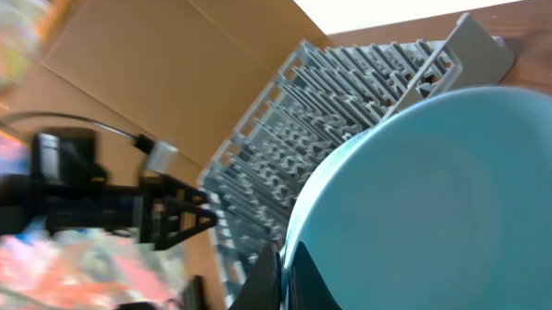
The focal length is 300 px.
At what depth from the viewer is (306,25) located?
95.2 cm

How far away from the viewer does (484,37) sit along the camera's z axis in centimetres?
36.3

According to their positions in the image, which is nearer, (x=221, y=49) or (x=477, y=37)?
(x=477, y=37)

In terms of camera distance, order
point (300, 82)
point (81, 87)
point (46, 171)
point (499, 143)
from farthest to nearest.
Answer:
point (81, 87) → point (300, 82) → point (46, 171) → point (499, 143)

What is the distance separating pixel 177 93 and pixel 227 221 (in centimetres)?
47.0

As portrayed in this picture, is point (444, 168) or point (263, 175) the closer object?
point (444, 168)

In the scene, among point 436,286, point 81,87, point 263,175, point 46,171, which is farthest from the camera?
point 81,87

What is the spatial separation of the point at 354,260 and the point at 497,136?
0.07 meters

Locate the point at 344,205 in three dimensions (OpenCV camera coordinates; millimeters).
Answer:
(27, 20, 119)

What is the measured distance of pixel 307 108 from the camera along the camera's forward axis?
2.350 ft

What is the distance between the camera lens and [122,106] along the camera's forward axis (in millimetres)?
892

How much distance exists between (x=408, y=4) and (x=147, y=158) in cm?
56.0

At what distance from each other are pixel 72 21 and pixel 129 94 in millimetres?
228

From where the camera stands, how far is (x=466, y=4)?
1.646 ft

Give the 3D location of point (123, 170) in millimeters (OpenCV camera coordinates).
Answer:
(-457, 46, 909)

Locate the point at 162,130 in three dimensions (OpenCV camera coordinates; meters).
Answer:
(-0.350, -0.076, 0.933)

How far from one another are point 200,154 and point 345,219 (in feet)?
2.95

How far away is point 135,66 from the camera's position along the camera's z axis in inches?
34.27

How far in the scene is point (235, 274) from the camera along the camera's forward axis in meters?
0.46

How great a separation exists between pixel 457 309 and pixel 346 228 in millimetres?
64

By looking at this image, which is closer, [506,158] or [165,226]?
[506,158]

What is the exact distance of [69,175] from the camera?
0.35 metres

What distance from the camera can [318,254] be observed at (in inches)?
4.66
